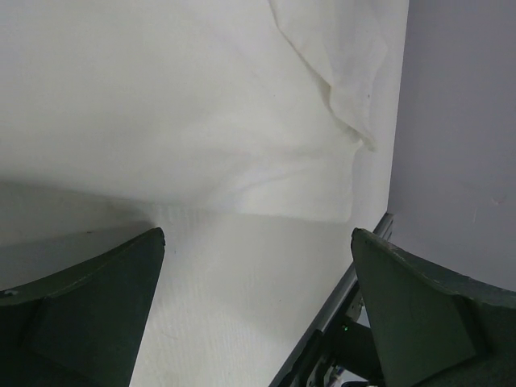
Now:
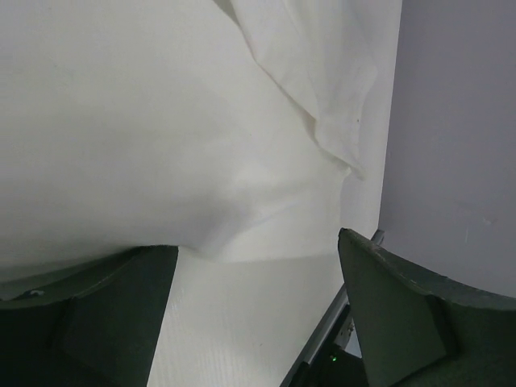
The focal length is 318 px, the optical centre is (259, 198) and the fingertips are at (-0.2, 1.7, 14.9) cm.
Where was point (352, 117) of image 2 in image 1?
[364, 91]
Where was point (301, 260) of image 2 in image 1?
[315, 224]
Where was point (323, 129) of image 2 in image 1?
[337, 99]
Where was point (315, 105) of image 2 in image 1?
[330, 73]
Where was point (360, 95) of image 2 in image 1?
[371, 70]
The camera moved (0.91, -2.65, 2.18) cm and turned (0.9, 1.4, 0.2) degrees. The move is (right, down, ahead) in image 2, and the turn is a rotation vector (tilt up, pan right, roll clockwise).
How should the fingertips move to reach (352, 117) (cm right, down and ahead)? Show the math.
Same point in image 1: (364, 91)
Lens distortion: small
Without the rotation = (364, 91) rotated by (-0.9, -1.4, -0.2) degrees = (355, 97)
Disparity in y = 97 − 117 = -20 px
Pixels from centre = 97 − 198 = -101 px
Depth = (focal length × move down − pixels from centre × move ahead) ÷ disparity = (318 × (-2.65) − (-101) × 2.18) ÷ (-20) = (-842.7 − (-220.18)) ÷ (-20) = -622.52 ÷ (-20) = 31.1 cm
Right of the camera = (x − centre x) × depth ÷ focal length = (352 − 259) × 31.1 ÷ 318 = 9.1 cm
Down from the camera = (y − centre y) × depth ÷ focal length = (117 − 198) × 31.1 ÷ 318 = -7.9 cm
Offset = (right, down, depth) − fingertips = (9.1, -7.9, 31.1) − (-0.2, 1.7, 14.9) = (9.3, -9.6, 16.2) cm
Between the fingers? no
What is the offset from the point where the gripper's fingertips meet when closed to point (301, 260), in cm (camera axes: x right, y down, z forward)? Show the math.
Same point in image 1: (315, 224)
Lens distortion: small
Without the rotation = (315, 224) rotated by (-0.9, -1.4, -0.2) degrees = (307, 229)
Disparity in y = 229 − 260 = -31 px
Pixels from centre = 229 − 198 = 31 px
Depth = (focal length × move down − pixels from centre × move ahead) ÷ disparity = (318 × (-2.65) − 31 × 2.18) ÷ (-31) = (-842.7 − 67.58) ÷ (-31) = -910.28 ÷ (-31) = 29.4 cm
Right of the camera = (x − centre x) × depth ÷ focal length = (301 − 259) × 29.4 ÷ 318 = 3.9 cm
Down from the camera = (y − centre y) × depth ÷ focal length = (260 − 198) × 29.4 ÷ 318 = 5.7 cm
Offset = (right, down, depth) − fingertips = (3.9, 5.7, 29.4) − (-0.2, 1.7, 14.9) = (4.1, 4.0, 14.5) cm
Between the fingers? no
